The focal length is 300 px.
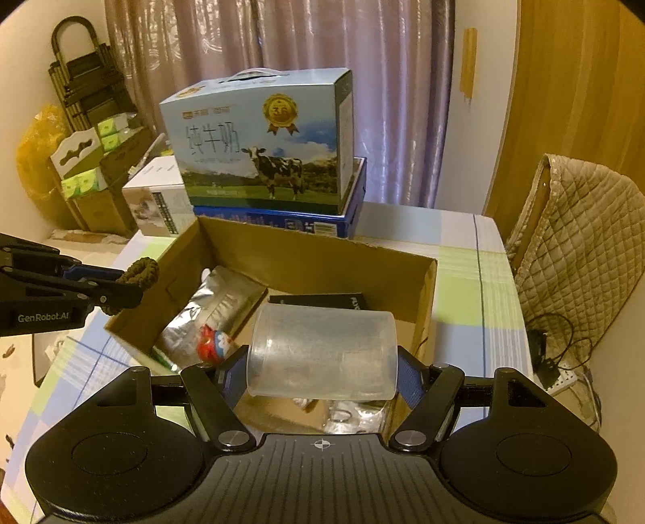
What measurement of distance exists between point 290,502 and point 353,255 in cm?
32.2

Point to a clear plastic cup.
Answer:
(323,351)

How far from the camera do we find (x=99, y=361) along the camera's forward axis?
0.386 m

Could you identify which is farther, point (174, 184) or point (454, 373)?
point (174, 184)

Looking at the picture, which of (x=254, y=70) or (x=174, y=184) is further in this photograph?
(x=174, y=184)

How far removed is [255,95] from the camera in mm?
324

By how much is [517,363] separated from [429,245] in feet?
0.846

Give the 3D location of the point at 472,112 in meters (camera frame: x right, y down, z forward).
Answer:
(0.416, -0.464, 0.666)

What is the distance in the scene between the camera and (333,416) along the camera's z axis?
0.316 metres

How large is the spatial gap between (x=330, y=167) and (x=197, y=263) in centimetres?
23.6

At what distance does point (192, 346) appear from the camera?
0.367m

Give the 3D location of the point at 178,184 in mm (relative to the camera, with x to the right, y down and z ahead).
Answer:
(-254, -170, 474)

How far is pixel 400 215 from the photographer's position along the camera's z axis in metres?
0.579

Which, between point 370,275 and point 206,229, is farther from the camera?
point 206,229

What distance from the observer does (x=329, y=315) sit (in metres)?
0.134

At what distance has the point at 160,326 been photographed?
366 mm

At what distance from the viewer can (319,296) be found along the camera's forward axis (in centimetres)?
37.7

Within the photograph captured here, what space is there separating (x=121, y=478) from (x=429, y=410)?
0.072 m
